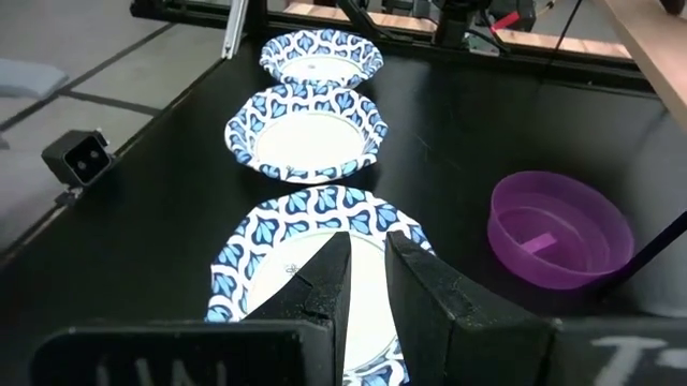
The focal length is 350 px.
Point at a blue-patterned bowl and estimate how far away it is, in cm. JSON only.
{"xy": [327, 57], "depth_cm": 60.0}
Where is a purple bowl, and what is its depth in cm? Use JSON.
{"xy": [561, 241], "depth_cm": 34.7}
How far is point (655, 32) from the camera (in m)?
0.348
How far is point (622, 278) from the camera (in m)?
0.276
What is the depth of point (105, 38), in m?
3.071
